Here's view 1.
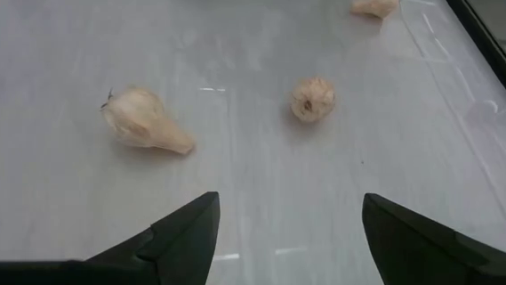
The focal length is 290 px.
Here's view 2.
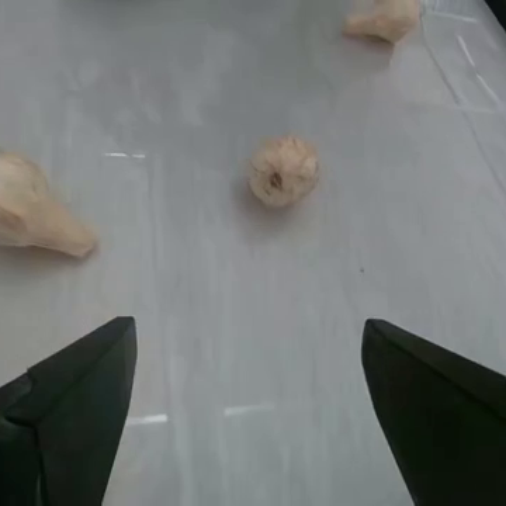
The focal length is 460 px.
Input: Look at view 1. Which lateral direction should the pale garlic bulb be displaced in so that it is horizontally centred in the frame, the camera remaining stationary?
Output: left
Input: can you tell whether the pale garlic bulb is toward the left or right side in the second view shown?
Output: right
